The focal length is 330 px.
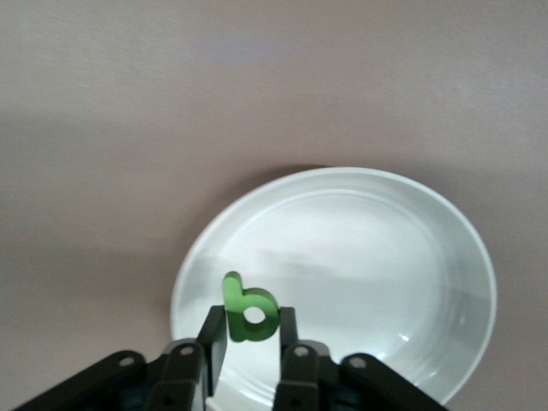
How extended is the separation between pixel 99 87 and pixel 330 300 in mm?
192

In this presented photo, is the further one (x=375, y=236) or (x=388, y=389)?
(x=375, y=236)

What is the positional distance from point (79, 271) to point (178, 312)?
77mm

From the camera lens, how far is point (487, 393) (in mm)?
254

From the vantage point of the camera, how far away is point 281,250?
211 mm

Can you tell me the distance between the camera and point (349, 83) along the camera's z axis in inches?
7.49

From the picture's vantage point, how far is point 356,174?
0.182 m

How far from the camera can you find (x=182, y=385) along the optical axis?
94 millimetres

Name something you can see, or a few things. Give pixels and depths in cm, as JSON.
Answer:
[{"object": "beige plate", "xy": [445, 257], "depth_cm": 20.9}]

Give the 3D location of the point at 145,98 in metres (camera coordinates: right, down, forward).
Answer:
(-0.074, -0.062, 0.188)

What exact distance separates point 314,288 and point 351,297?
0.086 feet

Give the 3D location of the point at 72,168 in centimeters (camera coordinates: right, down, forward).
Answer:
(-12.2, -2.3, 19.7)

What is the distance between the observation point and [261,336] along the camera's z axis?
5.97 inches

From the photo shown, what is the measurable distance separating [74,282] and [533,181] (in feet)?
1.001

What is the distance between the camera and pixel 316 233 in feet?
0.681

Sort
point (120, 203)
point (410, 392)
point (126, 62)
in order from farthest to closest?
point (120, 203) > point (126, 62) > point (410, 392)

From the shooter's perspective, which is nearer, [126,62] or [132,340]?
[126,62]

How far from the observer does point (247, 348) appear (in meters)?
0.227
